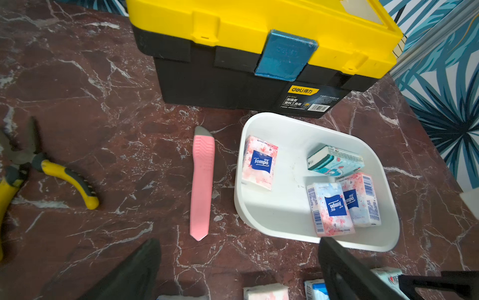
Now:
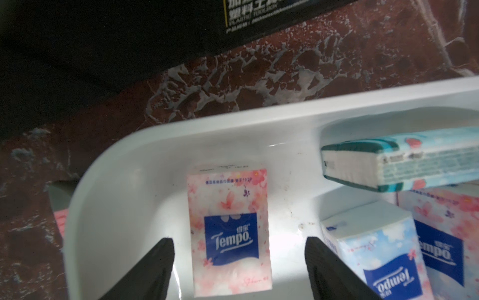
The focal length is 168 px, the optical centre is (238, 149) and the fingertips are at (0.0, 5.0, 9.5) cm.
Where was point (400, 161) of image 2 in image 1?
[332, 151]
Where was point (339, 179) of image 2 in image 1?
[314, 164]
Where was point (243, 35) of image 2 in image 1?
[283, 111]
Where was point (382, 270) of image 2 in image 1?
[331, 199]
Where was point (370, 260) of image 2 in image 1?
[326, 193]
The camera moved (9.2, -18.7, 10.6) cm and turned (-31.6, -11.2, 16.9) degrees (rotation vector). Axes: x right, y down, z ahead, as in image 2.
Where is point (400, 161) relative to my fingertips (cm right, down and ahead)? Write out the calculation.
In image 1: (332, 151)
Lens distortion: small
With the camera's turn undone = (332, 151) rotated by (31.6, 11.2, -16.9) degrees = (391, -9)
Parallax in y = -9 - 161 = -170 px
Pixels from centre = -9 - 149 = -158 px
Depth = (focal length * move down - pixels from centre * move ahead) / parallax = (168 * (-18.7) - (-158) * 10.6) / (-170) = (-3141.6 - (-1674.8)) / (-170) = -1466.8 / (-170) = 8.6 cm
Right of the camera = (x - centre x) * depth / focal length = (400 - 238) * 8.6 / 168 = 8.3 cm
Down from the camera = (y - centre y) * depth / focal length = (161 - 149) * 8.6 / 168 = 0.6 cm
Offset = (right, down, depth) - fingertips = (8.3, 0.6, 8.6) - (0.0, 5.0, 9.5) = (8.3, -4.4, -0.9) cm
Would closing now pinch that exact spot? no
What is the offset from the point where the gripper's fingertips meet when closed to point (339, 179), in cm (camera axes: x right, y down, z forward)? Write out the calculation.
In image 1: (314, 164)
Lens distortion: small
With the camera's turn undone = (314, 164) rotated by (31.6, 11.2, -16.9) degrees = (361, 23)
Parallax in y = 23 - 179 = -156 px
Pixels from centre = 23 - 149 = -126 px
Depth = (focal length * move down - pixels from centre * move ahead) / parallax = (168 * (-18.7) - (-126) * 10.6) / (-156) = (-3141.6 - (-1335.6)) / (-156) = -1806 / (-156) = 11.6 cm
Right of the camera ~ 7.0 cm
Down from the camera ~ 1.9 cm
Offset = (right, down, depth) - fingertips = (7.0, 1.9, 11.6) - (0.0, 5.0, 9.5) = (7.0, -3.1, 2.1) cm
Would closing now pinch that exact spot? no
